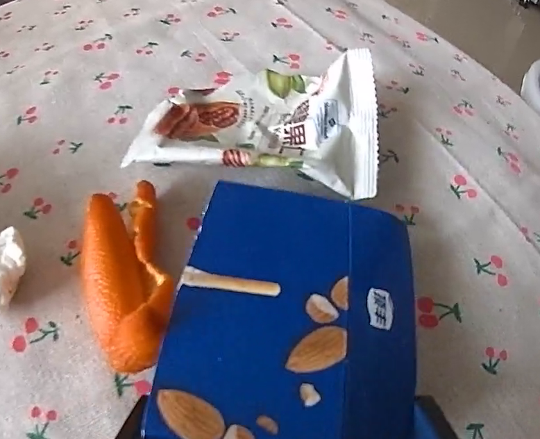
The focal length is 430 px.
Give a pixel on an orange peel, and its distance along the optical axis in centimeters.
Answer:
(114, 290), 12.1 centimeters

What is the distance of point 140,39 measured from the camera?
232mm

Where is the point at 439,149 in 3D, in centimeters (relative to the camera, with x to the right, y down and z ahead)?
(7.9, -3.6, 19.1)

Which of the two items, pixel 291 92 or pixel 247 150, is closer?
pixel 247 150

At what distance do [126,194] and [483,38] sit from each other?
3.747 feet

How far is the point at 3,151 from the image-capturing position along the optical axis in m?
0.177

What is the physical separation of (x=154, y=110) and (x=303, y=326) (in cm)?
11.8

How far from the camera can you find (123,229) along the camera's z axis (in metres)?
0.135

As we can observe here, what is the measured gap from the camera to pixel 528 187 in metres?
0.187

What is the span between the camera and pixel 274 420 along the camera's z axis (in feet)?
0.314

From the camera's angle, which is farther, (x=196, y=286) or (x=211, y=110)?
(x=211, y=110)

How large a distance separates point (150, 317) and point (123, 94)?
136 mm

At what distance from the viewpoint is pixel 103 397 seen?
11.7cm

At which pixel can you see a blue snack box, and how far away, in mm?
(289, 331), 112 mm

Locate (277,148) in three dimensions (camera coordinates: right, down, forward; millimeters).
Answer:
(3, -28, 169)

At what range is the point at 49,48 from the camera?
23.1 cm

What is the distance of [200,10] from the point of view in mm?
254

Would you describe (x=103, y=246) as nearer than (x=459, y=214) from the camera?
Yes

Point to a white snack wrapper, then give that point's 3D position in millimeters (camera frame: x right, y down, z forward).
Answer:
(268,130), at (-1, -38, 180)

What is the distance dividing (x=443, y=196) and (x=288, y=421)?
122 millimetres
